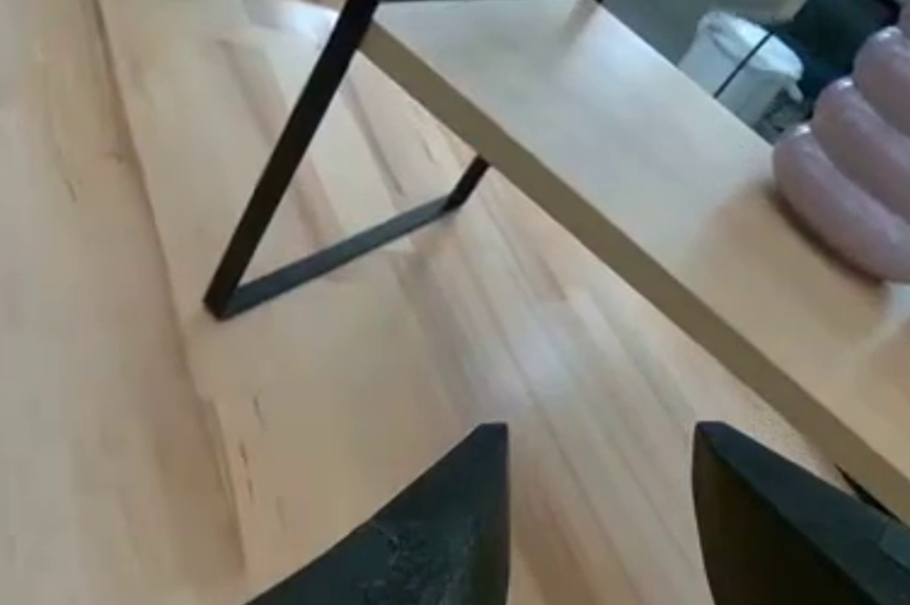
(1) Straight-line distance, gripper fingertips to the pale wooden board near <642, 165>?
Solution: It measures 0.193 metres.
